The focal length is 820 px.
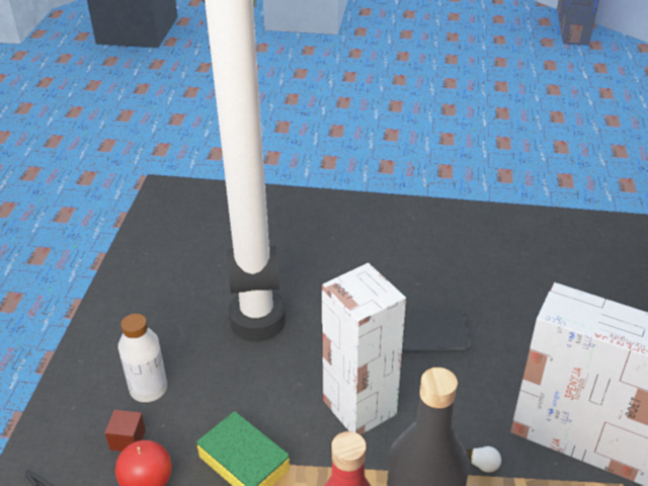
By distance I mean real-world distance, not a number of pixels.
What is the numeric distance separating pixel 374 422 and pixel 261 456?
0.151 metres

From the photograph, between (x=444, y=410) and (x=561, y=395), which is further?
(x=561, y=395)

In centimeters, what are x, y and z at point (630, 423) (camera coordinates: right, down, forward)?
(34.1, 20.1, 90.9)

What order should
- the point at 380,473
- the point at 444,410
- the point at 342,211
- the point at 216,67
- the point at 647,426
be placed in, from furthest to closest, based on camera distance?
1. the point at 342,211
2. the point at 380,473
3. the point at 647,426
4. the point at 216,67
5. the point at 444,410

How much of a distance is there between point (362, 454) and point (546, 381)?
0.306 metres

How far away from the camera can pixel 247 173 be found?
0.933 metres

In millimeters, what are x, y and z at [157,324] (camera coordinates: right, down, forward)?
(-237, 116, 1162)

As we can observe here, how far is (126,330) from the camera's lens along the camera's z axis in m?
0.986

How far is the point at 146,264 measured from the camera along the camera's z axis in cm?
125.9

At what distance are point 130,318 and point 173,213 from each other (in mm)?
381

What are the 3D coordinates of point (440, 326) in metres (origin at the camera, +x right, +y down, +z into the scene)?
(0.164, 0.117, 1.143)

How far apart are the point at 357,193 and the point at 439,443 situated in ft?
2.355

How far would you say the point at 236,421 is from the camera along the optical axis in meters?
0.995

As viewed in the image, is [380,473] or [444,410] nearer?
[444,410]

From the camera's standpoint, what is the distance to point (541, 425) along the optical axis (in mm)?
982

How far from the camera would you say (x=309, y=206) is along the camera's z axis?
136.7 centimetres

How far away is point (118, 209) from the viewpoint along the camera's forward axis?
276.3 centimetres

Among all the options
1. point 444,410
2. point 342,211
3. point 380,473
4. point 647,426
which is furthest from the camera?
point 342,211

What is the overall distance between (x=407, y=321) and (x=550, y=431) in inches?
10.15

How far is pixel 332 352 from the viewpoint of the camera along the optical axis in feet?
3.181

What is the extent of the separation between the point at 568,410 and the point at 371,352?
24.1 centimetres

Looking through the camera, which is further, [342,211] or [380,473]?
[342,211]

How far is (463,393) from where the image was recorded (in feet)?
3.491
